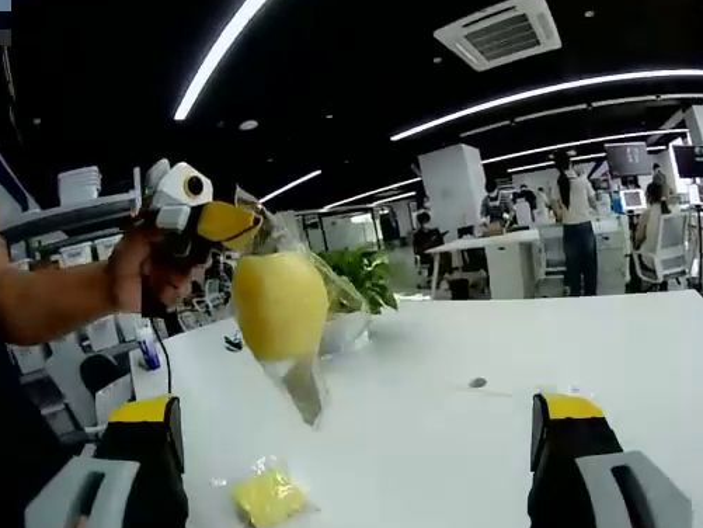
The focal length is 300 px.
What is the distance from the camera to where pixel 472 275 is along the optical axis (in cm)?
400.4

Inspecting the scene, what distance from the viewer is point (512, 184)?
18.791ft

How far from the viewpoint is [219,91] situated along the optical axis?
2.376 m

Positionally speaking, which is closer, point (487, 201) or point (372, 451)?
point (372, 451)

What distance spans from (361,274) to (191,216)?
0.661 metres

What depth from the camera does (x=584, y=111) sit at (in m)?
3.390

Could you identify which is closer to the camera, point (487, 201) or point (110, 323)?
point (110, 323)

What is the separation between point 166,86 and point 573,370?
10.512 feet

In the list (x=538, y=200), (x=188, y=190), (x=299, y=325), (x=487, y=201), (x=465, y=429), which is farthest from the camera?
(x=538, y=200)

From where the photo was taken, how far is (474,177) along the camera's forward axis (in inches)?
208.02

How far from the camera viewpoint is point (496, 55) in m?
1.828

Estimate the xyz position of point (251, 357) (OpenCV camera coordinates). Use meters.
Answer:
(-0.364, 0.339, 0.998)

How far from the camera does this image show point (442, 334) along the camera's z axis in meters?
0.860

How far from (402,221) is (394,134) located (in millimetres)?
2000

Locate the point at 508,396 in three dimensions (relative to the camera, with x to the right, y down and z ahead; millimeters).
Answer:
(299, 252, 465)

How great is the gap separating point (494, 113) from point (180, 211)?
5.125 meters

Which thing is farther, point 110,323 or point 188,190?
point 110,323

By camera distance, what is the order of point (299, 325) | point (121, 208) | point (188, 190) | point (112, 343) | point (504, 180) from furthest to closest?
point (504, 180) → point (121, 208) → point (112, 343) → point (188, 190) → point (299, 325)

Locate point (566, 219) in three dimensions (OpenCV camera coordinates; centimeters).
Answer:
(189.8, -40.4, 209.9)

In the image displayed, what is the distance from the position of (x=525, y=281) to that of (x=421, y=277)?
2.016 m

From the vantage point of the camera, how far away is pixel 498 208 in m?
3.697

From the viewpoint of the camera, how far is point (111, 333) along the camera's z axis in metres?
1.608

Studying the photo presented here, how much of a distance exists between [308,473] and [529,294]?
3258mm
